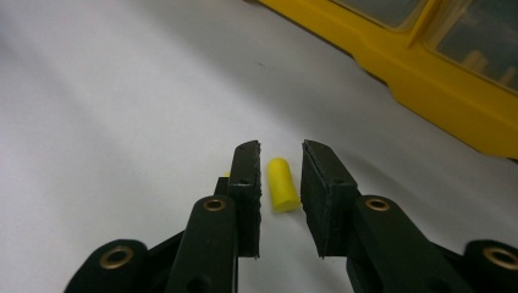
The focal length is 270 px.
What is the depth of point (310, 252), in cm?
11.0
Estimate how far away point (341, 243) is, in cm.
7.6
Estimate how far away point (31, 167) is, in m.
0.135
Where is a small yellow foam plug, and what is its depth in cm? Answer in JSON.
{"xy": [282, 192], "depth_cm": 10.8}
